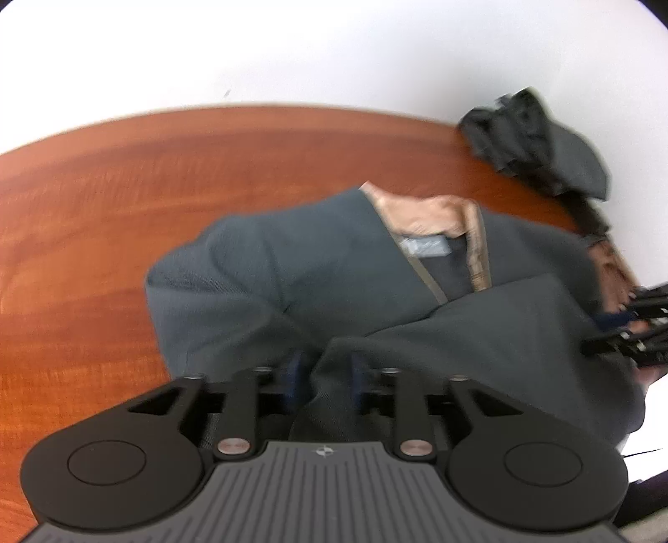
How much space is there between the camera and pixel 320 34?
1.232 feet

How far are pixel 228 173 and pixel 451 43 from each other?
1.643ft

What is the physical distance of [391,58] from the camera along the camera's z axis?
444mm

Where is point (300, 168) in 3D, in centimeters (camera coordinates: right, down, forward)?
(-2.7, -14.1, 36.5)

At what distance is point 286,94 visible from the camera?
45.4cm

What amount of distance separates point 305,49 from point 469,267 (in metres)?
0.409

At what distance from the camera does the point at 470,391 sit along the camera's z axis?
8.2 cm

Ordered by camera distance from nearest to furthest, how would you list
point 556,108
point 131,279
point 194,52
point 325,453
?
1. point 325,453
2. point 131,279
3. point 194,52
4. point 556,108

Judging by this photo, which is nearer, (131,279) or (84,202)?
(131,279)

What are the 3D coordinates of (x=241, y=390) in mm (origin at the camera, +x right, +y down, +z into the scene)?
(-24, 32, 86)

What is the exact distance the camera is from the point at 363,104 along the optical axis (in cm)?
51.4

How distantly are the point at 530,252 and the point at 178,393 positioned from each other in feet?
1.087

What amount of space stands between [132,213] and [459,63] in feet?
2.093

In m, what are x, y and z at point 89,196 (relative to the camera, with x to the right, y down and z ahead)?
(-0.268, -0.099, 0.272)

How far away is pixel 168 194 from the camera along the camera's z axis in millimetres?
296

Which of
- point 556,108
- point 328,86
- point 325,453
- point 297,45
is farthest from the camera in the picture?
point 556,108

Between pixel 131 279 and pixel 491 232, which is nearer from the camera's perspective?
pixel 131 279

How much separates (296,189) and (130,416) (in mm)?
309

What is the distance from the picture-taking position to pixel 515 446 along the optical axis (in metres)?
0.054

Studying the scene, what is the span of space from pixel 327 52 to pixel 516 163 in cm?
40.9

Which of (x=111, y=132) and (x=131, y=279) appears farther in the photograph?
(x=111, y=132)

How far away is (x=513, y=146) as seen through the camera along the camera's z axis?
48.7 centimetres

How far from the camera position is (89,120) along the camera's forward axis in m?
0.338
